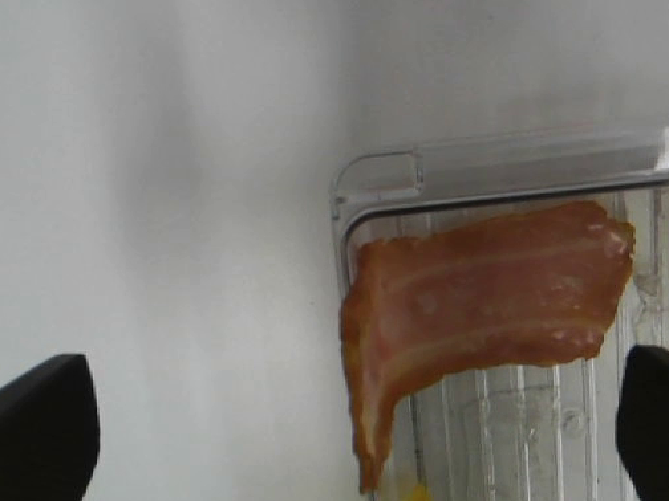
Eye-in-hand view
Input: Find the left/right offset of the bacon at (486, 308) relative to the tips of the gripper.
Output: right 4.0 centimetres
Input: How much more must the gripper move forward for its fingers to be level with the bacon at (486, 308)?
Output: 7.2 centimetres
